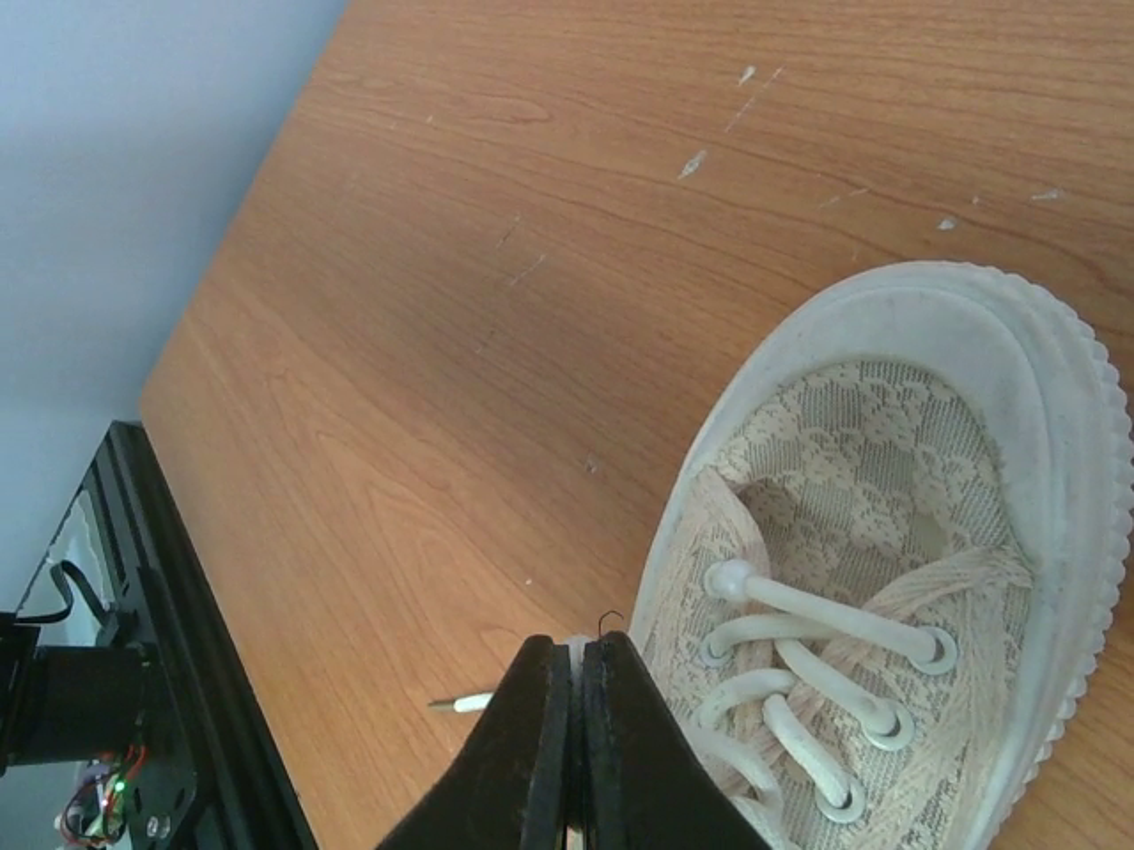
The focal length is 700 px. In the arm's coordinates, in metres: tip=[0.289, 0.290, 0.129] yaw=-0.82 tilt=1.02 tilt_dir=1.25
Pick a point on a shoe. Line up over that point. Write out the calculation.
Shoe: pixel (876, 432)
Where the gripper would land: (763, 686)
Error right in the picture ≈ 0.026 m
Error up in the picture ≈ 0.053 m
Picture right, in the arm's axes = (cos(yaw), sin(yaw)) = (cos(-0.82), sin(-0.82)) = (0.682, -0.731)
Picture up, in the arm's axes = (-sin(yaw), cos(yaw)) = (0.731, 0.682)
Move = error right * picture right + error up * picture up = 0.026 * (0.682, -0.731) + 0.053 * (0.731, 0.682) = (0.056, 0.017) m
New position = tip + move = (0.289, 0.290) + (0.056, 0.017) = (0.345, 0.307) m
Length of the move = sqrt(0.056^2 + 0.017^2) = 0.059 m
Already lined up (within 0.02 m)? 0.059 >= 0.02, so no
